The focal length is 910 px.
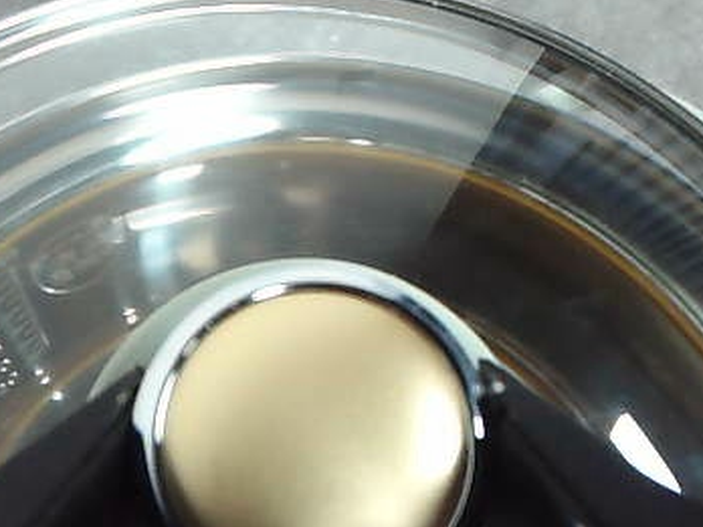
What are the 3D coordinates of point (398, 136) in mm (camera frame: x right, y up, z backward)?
(10, 27, -196)

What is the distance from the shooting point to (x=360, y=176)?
0.637ft

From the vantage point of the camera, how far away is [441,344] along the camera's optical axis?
0.378 feet

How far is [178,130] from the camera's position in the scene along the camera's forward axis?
7.57 inches

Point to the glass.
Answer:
[257,128]

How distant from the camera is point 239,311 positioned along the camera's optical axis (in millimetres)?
113

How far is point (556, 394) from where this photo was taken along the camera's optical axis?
185 millimetres

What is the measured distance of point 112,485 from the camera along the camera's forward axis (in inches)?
4.12

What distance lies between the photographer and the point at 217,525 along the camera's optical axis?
10.3 centimetres

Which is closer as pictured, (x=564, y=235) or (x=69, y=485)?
(x=69, y=485)

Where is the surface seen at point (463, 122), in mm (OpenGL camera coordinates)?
(24, 30, -195)

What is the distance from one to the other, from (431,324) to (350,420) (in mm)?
17

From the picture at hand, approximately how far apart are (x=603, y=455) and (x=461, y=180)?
9.8 centimetres

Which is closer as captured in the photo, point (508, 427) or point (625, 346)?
point (508, 427)

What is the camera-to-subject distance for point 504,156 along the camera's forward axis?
193mm

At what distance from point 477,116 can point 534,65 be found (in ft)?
0.055
